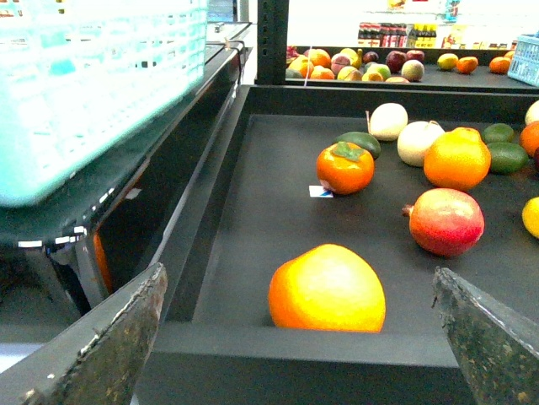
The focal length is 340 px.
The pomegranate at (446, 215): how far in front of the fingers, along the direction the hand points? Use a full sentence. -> The forward distance from the fingertips along the gripper's pointing direction to the pomegranate at (446, 215) is 242 millimetres.
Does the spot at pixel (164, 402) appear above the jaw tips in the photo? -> No.
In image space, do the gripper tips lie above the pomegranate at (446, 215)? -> No.
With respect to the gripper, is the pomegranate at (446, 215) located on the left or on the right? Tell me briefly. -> The pomegranate at (446, 215) is positioned to the gripper's right.
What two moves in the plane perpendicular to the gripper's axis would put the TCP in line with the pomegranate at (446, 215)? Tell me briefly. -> Go 192 millimetres to the right and 128 millimetres down.
